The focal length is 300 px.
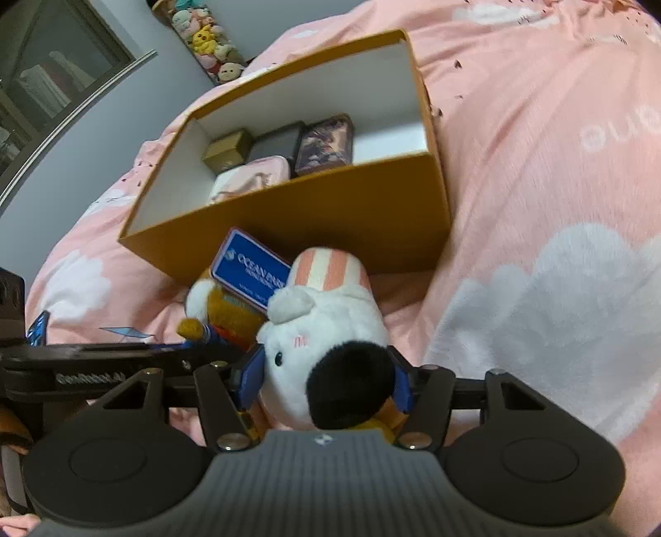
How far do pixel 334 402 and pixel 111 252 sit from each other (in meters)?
0.329

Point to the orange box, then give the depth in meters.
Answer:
(330, 206), 0.182 meters

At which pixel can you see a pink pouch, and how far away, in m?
(247, 181), 0.285 m

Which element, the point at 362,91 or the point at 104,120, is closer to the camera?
the point at 362,91

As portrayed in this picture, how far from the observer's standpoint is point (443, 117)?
0.959 ft

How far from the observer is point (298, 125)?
1.143ft

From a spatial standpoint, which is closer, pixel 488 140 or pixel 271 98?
pixel 488 140

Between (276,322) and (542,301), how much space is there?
0.372 feet

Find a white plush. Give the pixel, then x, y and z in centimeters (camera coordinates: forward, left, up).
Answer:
(330, 351), at (11.9, -0.2, -2.8)

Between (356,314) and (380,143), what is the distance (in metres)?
0.251

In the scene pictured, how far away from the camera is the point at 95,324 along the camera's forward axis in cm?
26.5

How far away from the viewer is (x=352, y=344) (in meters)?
0.119

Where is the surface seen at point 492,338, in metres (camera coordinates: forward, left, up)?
(0.122, -0.074, -0.026)

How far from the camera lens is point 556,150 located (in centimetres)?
10.4

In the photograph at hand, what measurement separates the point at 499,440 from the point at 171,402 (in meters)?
0.090

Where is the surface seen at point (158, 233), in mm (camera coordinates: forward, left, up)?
(236, 141, 39)

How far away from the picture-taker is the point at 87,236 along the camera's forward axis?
1.266ft

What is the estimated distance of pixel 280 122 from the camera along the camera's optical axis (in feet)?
1.171

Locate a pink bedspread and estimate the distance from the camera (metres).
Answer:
(537,206), 0.109 metres

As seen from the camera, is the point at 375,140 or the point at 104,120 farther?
the point at 104,120

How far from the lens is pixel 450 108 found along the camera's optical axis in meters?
0.293
